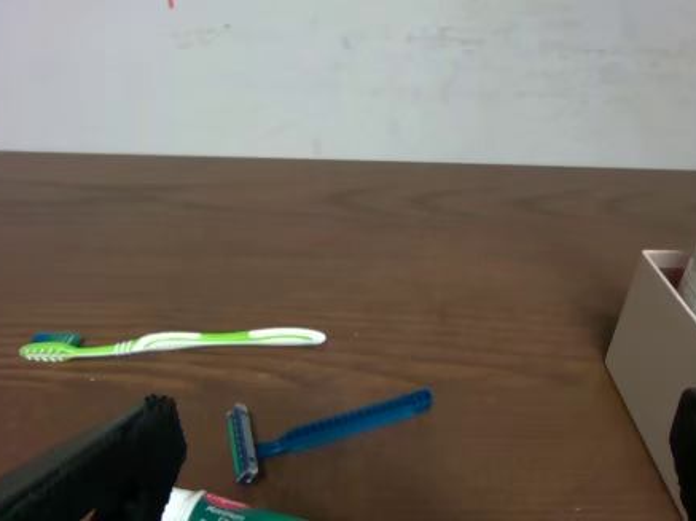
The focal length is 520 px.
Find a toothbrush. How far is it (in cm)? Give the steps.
Location: (54, 346)
Edge pixels: (21, 348), (323, 341)
Size in pixels = √((323 − 21)² + (348 − 341)²) = 302 px
Real size ≈ 19.2 cm
Distance from the camera = focal length × real size ÷ size in pixels = 520 × 19.2 ÷ 302 = 33.1 cm
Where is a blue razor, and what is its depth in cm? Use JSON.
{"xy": [341, 426], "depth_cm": 29.4}
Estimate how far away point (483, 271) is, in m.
0.438
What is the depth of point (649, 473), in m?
0.281
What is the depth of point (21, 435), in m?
0.277
